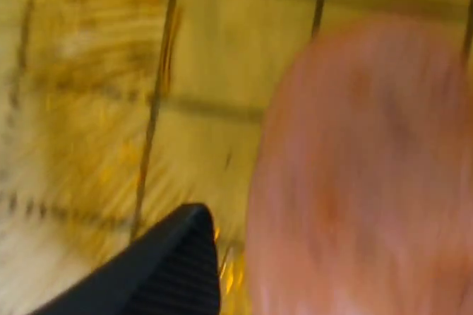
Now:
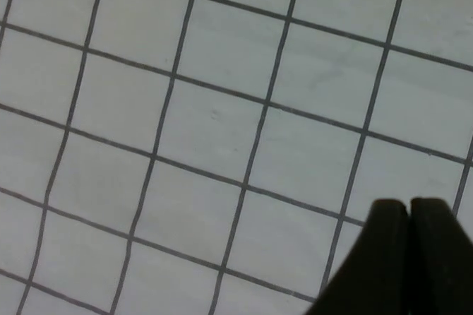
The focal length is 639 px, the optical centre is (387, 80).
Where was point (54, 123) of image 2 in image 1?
out of view
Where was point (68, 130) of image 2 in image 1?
out of view
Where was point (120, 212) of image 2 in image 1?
out of view
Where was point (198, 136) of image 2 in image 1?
out of view
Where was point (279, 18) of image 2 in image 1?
out of view
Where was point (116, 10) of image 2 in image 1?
out of view
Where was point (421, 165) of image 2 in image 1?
out of view
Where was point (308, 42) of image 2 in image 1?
out of view
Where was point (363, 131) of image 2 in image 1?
out of view
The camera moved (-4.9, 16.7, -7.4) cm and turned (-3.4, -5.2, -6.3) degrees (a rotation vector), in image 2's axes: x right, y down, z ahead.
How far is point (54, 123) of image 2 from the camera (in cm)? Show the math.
Same point in image 1: out of view, so can't triangulate
Depth ~ 31.8 cm
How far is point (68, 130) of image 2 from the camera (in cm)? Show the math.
Same point in image 1: out of view, so can't triangulate
Depth ~ 31.7 cm
